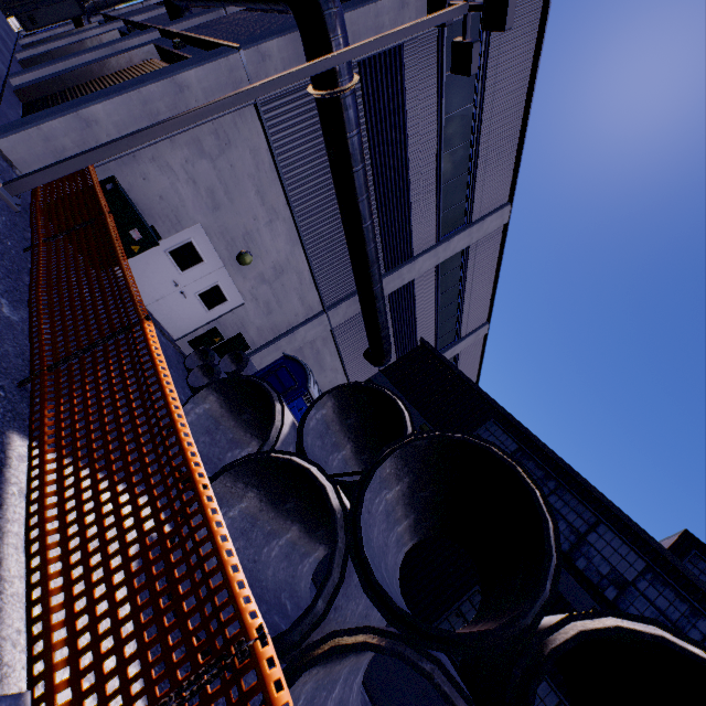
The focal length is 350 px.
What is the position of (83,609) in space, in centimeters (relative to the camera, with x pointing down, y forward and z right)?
(148, 204, -156)

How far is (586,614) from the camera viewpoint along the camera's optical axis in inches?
118

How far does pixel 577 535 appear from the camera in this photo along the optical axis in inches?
370

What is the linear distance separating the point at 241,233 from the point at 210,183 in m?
1.54

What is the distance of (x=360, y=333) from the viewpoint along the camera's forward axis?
632 inches

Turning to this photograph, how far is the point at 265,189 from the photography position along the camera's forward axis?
32.2 feet

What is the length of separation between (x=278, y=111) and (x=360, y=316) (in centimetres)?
814

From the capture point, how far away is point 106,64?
11.4m

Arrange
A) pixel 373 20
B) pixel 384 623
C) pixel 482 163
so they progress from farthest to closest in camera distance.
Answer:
pixel 482 163 > pixel 373 20 > pixel 384 623

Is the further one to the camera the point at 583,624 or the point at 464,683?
the point at 464,683

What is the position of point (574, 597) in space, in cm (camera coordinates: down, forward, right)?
(591, 853, 535)

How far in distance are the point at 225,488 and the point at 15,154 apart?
7.58m

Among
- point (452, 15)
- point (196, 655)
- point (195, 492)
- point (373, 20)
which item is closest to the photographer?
point (196, 655)

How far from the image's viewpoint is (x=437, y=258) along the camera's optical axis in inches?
610

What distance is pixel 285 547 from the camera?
6.54 metres

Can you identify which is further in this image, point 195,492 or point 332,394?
point 332,394

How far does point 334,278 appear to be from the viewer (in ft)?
43.3

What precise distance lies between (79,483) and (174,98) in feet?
26.8

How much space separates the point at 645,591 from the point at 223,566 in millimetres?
11069

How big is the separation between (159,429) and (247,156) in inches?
338

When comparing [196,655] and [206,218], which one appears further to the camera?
[206,218]

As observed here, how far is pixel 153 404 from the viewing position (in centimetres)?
285

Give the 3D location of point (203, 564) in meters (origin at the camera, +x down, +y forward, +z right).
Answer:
(1.22, 2.04, -0.87)
